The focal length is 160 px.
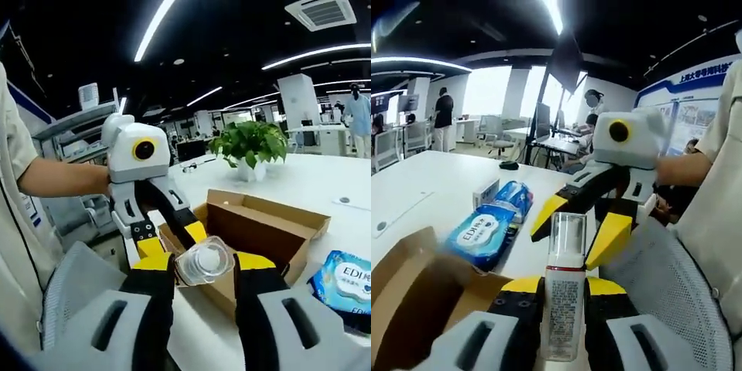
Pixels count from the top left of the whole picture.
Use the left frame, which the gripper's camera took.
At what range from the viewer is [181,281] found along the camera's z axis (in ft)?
0.373

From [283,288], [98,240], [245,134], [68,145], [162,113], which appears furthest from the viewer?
[162,113]

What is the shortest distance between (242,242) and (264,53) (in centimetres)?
422.9

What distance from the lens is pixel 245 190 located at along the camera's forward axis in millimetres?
660

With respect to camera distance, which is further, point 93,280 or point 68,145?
point 68,145

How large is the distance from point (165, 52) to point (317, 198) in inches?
125.86

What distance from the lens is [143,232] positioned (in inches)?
5.57

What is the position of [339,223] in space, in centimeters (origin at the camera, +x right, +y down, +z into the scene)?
(38.5, 10.2, 26.4)

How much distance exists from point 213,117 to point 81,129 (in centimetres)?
460.7

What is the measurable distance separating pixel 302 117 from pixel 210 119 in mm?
3404

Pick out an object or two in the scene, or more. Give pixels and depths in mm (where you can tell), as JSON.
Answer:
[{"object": "shoe box", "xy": [263, 227], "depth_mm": 274}, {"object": "potted plant", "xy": [248, 147], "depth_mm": 638}, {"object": "blue pack", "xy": [358, 283]}]

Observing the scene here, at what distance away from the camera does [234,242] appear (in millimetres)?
364

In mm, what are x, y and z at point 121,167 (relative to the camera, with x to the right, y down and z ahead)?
(-71, -20, 171)

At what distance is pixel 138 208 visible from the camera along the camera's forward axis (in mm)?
164

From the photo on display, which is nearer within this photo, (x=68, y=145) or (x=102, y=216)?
(x=102, y=216)

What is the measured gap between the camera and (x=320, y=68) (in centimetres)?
275.4

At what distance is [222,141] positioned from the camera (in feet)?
2.368

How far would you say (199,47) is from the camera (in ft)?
7.295
